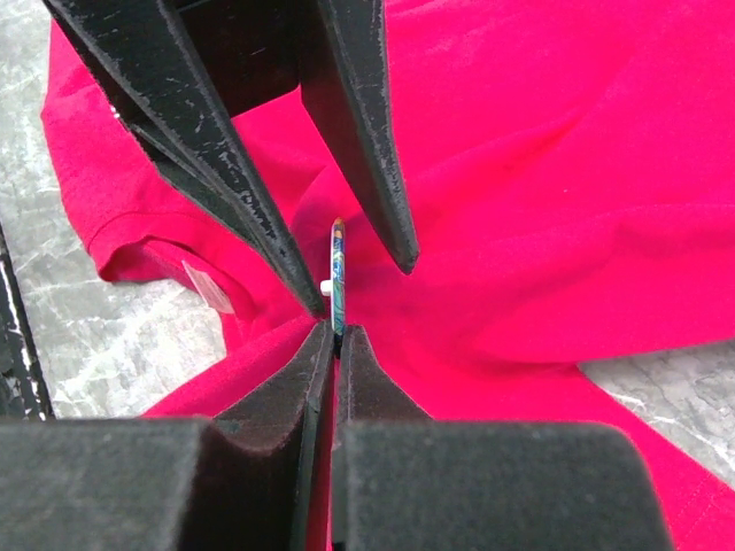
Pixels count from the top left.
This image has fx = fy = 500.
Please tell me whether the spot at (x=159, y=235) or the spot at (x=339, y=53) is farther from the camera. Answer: The spot at (x=159, y=235).
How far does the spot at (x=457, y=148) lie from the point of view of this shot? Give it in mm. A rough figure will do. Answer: Around 283 mm.
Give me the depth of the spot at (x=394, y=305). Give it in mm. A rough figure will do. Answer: Around 225 mm.
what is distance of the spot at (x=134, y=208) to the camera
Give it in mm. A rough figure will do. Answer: Around 276 mm.
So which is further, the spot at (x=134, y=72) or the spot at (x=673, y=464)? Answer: The spot at (x=673, y=464).
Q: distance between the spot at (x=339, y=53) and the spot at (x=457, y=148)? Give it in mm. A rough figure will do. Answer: Around 170 mm.
